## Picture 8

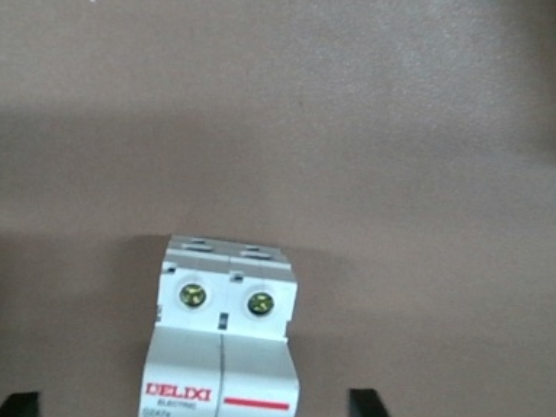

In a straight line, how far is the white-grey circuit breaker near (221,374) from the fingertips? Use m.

0.040

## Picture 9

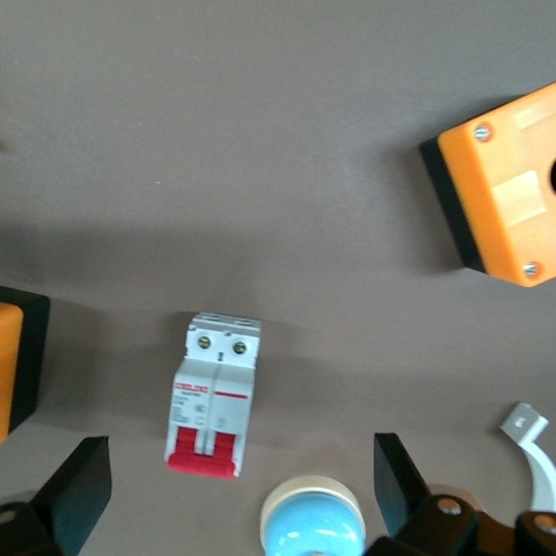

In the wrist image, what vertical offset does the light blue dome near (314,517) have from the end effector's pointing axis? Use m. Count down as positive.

+0.086

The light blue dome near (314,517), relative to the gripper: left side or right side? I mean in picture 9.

right

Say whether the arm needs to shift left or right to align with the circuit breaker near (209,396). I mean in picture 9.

left

